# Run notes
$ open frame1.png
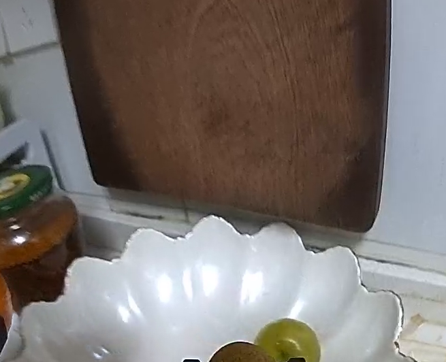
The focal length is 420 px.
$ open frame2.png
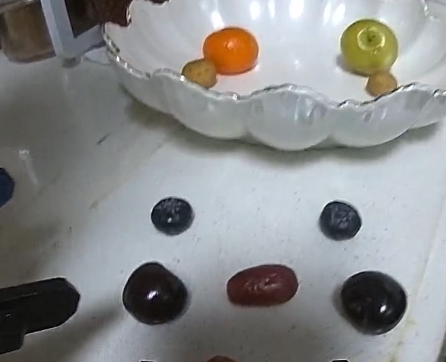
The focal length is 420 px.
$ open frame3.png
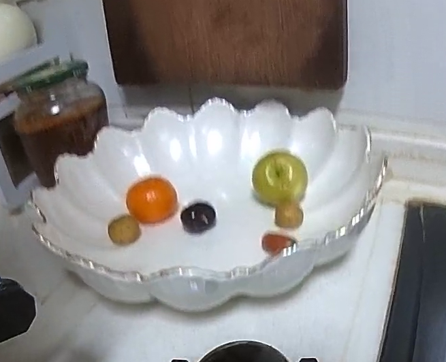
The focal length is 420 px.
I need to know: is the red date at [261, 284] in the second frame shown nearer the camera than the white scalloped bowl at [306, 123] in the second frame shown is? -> yes
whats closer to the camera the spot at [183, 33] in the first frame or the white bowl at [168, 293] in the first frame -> the spot at [183, 33] in the first frame
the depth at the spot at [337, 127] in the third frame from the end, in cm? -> about 26.1 cm
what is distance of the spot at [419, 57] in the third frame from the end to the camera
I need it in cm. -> about 24.4 cm
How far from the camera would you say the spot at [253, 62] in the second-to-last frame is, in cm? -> about 34.0 cm
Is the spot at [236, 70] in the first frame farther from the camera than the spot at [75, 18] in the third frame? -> no
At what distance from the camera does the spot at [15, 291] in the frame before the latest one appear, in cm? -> about 11.1 cm
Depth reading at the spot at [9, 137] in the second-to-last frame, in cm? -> about 33.2 cm
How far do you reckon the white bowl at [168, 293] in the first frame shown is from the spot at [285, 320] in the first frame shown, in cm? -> about 11.9 cm
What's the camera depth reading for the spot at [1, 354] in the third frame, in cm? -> about 26.2 cm
